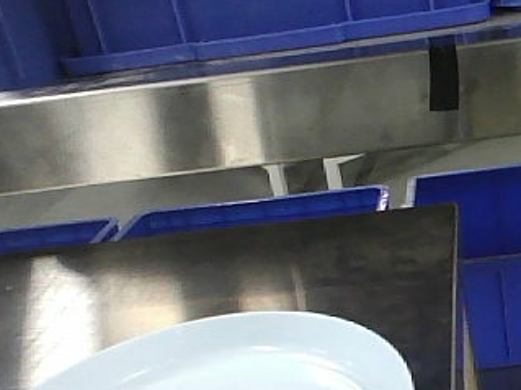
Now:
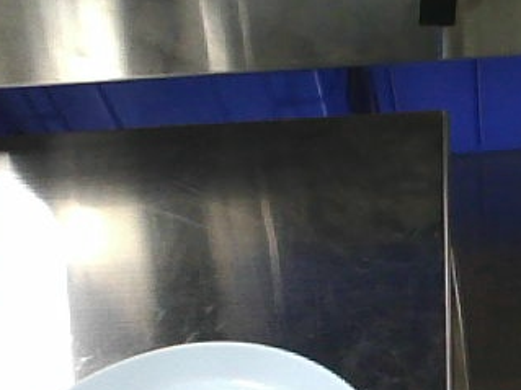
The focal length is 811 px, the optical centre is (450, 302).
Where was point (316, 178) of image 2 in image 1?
[343, 245]
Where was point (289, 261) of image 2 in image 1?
[316, 290]
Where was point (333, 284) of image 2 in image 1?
[354, 298]
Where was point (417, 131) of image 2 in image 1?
[432, 213]
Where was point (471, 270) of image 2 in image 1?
out of view
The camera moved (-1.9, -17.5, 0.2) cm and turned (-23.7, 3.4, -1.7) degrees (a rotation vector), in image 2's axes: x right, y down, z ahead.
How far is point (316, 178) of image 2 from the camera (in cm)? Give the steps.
Same point in image 1: (343, 245)
Lens distortion: small
Corrected for the turn = (343, 245) rotated by (23.7, -3.4, 1.7) degrees = (283, -132)
Parallax in y = -132 − 178 = -310 px
Pixels from centre = -132 − 302 = -434 px
Depth = (focal length × move down − pixels from centre × move ahead) / parallax = (811 × (-17.5) − (-434) × 0.2) / (-310) = (-14192.5 − (-86.8)) / (-310) = -14105.7 / (-310) = 45.5 cm
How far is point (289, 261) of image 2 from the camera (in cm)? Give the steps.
Same point in image 1: (316, 290)
Lens distortion: small
Corrected for the turn = (316, 290) rotated by (23.7, -3.4, 1.7) degrees = (255, -76)
Parallax in y = -76 − 261 = -337 px
Pixels from centre = -76 − 302 = -378 px
Depth = (focal length × move down − pixels from centre × move ahead) / parallax = (811 × (-17.5) − (-378) × 0.2) / (-337) = (-14192.5 − (-75.6)) / (-337) = -14116.9 / (-337) = 41.9 cm
